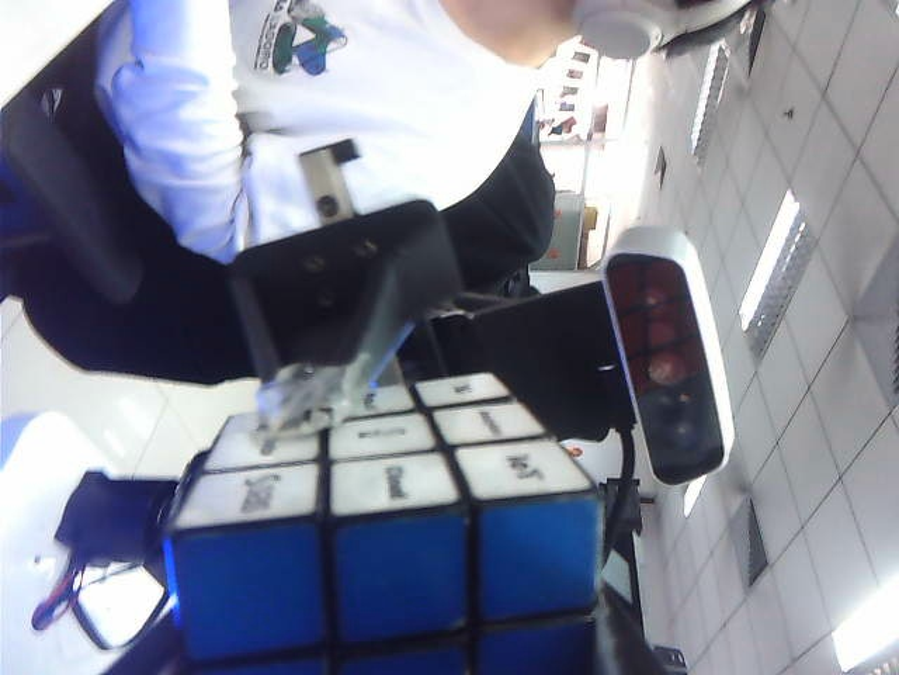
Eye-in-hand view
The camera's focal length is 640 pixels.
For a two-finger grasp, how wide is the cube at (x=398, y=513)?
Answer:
1.7 centimetres
